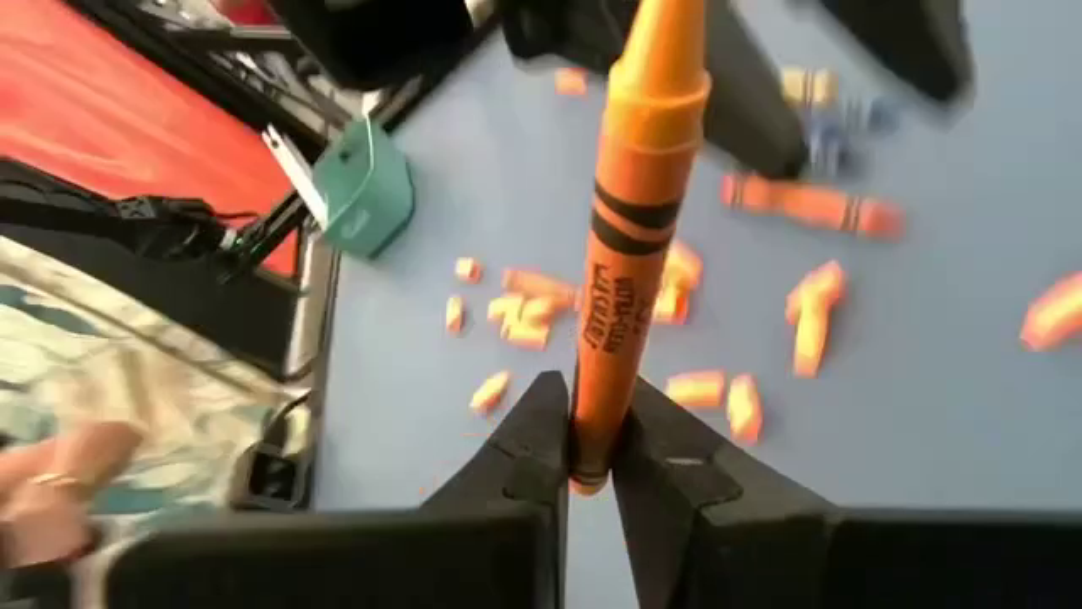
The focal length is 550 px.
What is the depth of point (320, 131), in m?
0.677
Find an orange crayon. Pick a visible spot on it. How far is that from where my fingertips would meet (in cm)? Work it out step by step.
Where the fingertips would meet: at (593, 396), depth ~ 10.9 cm
Orange crayon: at (817, 205), depth ~ 26.1 cm
Ahead = object depth - fingertip depth = 26.1 - 10.9 = 15.2 cm
Right of the fingertips ~ 12.2 cm
Down from the fingertips ~ -6.5 cm
Total distance = sqrt(ahead**2 + right**2 + down**2) = sqrt(15.2**2 + 12.2**2 + (-6.5)**2) = 20.5 cm
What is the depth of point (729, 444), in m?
0.072
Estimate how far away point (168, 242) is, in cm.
74.6
